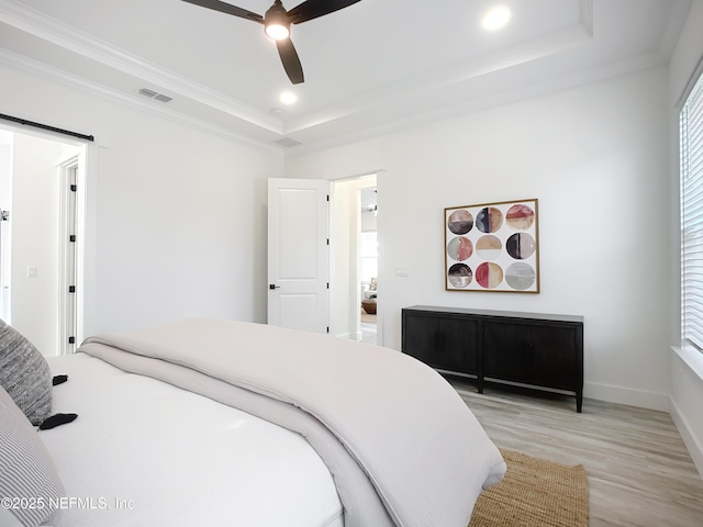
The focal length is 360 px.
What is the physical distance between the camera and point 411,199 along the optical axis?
400 centimetres

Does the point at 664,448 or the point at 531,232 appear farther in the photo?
the point at 531,232

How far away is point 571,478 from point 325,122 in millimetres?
3768

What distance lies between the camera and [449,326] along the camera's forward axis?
132 inches

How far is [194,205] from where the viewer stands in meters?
3.96

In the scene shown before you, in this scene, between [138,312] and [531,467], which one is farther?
[138,312]

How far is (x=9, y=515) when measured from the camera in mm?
525

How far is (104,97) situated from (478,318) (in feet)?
12.8

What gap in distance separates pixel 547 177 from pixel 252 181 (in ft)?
10.9

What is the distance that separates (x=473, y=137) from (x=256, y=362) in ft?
10.5

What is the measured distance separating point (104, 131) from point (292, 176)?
2.28 meters

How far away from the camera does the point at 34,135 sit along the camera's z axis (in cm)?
292

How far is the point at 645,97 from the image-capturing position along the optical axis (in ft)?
9.37

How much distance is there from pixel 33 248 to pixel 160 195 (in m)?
1.70

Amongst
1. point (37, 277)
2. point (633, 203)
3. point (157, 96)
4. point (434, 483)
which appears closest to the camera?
point (434, 483)

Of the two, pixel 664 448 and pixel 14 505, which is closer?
pixel 14 505

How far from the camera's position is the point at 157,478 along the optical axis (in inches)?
29.5

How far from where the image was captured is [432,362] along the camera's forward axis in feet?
11.3

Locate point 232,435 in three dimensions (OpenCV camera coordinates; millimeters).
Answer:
(-308, 444, 932)

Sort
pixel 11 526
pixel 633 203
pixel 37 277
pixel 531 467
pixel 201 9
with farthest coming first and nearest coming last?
pixel 37 277, pixel 633 203, pixel 201 9, pixel 531 467, pixel 11 526

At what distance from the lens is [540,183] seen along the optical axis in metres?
3.27

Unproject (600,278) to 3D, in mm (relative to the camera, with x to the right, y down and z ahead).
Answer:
(2077, 124, 3010)

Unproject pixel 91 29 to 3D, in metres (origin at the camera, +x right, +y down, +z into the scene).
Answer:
(-1.88, -1.70, 2.62)
